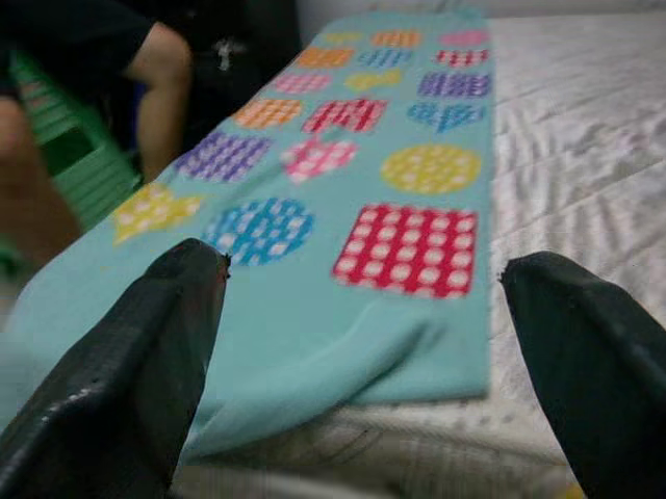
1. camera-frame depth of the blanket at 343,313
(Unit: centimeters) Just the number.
37.1
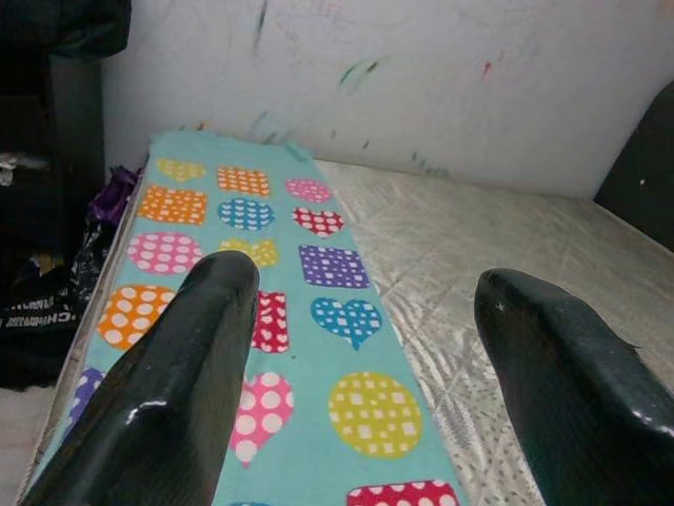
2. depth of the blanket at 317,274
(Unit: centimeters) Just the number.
80.8
